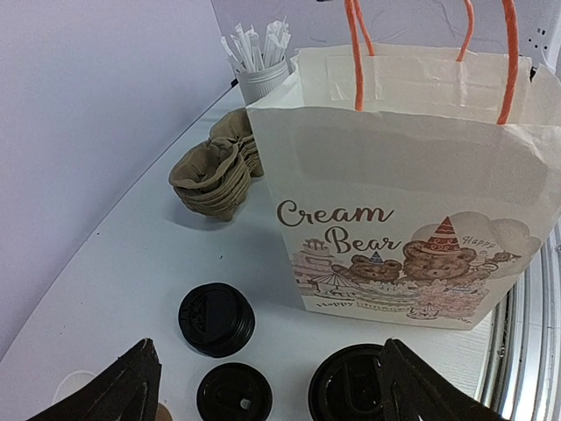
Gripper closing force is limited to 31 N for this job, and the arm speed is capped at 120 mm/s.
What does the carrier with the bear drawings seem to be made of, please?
White paper

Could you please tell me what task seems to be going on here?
The gripper seems to be handling items on a counter set up for packing takeaway orders.

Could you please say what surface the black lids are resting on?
A smooth white countertop

camera to the spot at (68,46) distance pls
I need it in metres. Leave out the unit.
0.424

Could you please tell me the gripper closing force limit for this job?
31 N

What distance is the spot at (433,82) from the camera at? I need it in metres. Leave out the unit.
0.201

Does the gap between the lens and the paper bag seen at (412,220) exceed 0.09 m? (Y/N)
Y

closer one? the spot at (494,289) / the spot at (519,210)
spot at (519,210)

